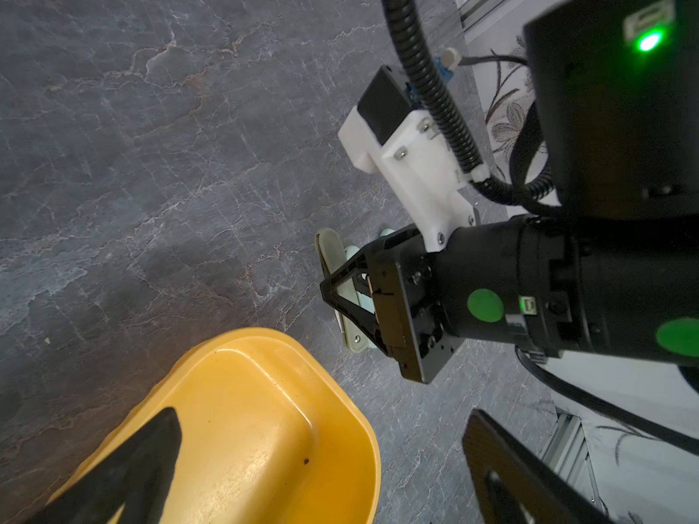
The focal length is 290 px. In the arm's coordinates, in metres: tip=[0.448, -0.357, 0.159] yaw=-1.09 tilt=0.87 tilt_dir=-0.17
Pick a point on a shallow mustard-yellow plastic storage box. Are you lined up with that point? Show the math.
Shallow mustard-yellow plastic storage box: pixel (278, 459)
Spot straight below the gripper: (203, 367)
Offset right in the image ≈ 0.061 m
Offset up in the image ≈ -0.070 m
Image right, in the arm's axes = (cos(yaw), sin(yaw)) = (cos(-1.09), sin(-1.09)) = (0.462, -0.887)
Image up, in the arm's axes = (-sin(yaw), cos(yaw)) = (0.887, 0.462)
Move = offset right · image right + offset up · image up = 0.061 · (0.462, -0.887) + (-0.070) · (0.887, 0.462) = (-0.034, -0.086) m
New position = tip + move = (0.448, -0.357) + (-0.034, -0.086) = (0.414, -0.443) m
Length of the move = √((-0.034)² + (-0.086)²) = 0.092 m
Lined up (within 0.02 m)? 0.092 ≥ 0.02, so no
